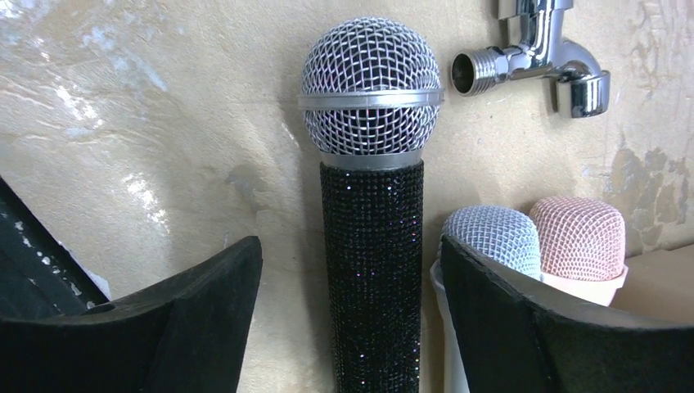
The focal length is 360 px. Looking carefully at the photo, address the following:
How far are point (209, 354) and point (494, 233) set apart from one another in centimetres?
11.4

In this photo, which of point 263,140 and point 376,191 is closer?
point 376,191

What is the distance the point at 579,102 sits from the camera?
0.556 ft

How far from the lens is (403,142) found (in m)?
0.114

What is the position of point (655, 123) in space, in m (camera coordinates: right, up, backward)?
(0.181, 0.047, -0.211)

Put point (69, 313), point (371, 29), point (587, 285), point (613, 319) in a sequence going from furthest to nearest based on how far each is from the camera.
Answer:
point (587, 285), point (69, 313), point (371, 29), point (613, 319)

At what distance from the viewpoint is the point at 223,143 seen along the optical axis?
0.139 m

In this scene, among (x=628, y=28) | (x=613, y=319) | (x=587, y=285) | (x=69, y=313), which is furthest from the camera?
(x=628, y=28)

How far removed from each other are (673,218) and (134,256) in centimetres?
31.9

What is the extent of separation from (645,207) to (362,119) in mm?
222

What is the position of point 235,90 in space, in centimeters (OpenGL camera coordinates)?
(-4.5, 4.3, -13.6)

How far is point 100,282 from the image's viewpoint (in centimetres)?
13.7

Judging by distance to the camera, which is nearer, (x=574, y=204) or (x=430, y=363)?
(x=574, y=204)

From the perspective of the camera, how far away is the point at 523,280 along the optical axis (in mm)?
100

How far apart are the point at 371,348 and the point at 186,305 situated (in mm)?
77

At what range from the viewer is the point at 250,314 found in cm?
13.0

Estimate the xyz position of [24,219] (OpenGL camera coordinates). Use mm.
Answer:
(-117, -6, -125)

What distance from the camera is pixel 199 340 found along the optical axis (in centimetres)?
9.1

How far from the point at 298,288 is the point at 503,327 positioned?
0.312 ft

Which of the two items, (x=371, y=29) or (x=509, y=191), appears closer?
(x=371, y=29)

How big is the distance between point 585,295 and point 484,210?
0.204 ft

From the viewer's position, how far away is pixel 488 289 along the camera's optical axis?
0.341 ft

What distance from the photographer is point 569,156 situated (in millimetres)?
196
